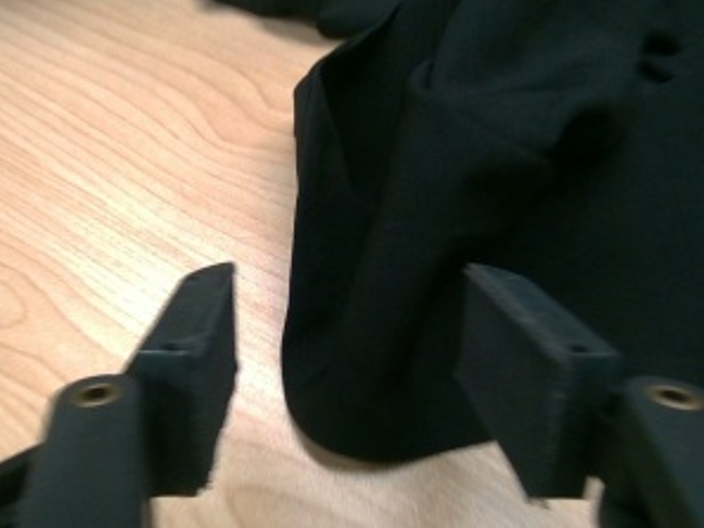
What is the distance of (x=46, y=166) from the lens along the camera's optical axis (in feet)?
0.598

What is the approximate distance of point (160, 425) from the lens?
0.068 metres

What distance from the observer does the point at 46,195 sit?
6.87 inches

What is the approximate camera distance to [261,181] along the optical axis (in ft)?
0.595

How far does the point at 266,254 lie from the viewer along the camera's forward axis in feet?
0.538

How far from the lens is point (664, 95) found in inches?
7.98

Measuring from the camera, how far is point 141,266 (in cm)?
15.9

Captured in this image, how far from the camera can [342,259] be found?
0.151 metres

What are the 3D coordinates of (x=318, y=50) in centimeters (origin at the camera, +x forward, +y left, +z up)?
(22.6, 1.5, 9.4)

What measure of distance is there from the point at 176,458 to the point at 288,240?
10.5cm

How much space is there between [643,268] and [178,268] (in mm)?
141

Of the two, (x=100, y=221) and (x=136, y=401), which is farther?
(x=100, y=221)

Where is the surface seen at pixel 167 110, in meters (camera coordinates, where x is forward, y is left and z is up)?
(0.202, 0.074, 0.062)

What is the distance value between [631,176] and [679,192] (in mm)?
15

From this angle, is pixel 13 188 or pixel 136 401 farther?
pixel 13 188

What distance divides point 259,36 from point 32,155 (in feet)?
0.364

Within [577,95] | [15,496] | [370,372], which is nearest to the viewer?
[15,496]

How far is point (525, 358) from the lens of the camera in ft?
0.252

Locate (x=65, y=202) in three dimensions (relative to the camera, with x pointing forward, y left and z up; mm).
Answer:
(173, 101, 22)

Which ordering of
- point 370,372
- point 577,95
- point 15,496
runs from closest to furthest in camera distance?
1. point 15,496
2. point 370,372
3. point 577,95

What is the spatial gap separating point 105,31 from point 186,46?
43mm

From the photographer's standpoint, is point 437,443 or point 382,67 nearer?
point 437,443

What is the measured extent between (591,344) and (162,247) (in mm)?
132
